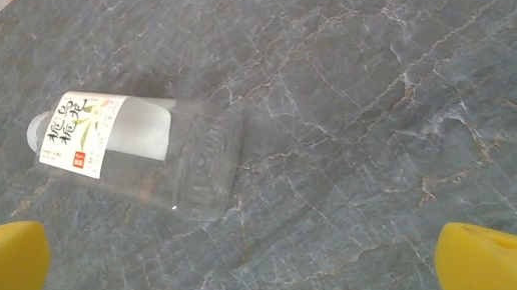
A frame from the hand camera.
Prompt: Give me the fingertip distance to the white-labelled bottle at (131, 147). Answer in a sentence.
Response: Distance from the claw tips to the white-labelled bottle at (131, 147) is estimated at 161 millimetres.

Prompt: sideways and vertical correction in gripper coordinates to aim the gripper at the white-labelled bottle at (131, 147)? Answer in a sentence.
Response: The sideways and vertical offset from the gripper's axis to the white-labelled bottle at (131, 147) is 67 millimetres to the left and 62 millimetres down.

